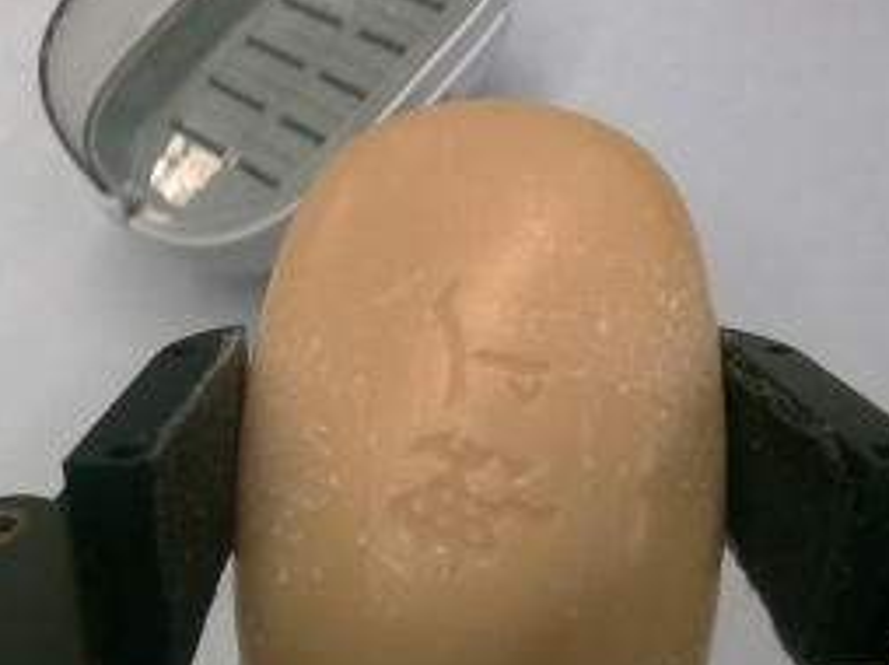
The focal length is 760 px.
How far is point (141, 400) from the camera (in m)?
0.083
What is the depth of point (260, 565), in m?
0.084
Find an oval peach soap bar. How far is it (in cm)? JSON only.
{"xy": [481, 460], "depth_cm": 7.7}
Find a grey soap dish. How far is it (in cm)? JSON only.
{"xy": [215, 75], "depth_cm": 21.2}
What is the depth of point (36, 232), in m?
0.239
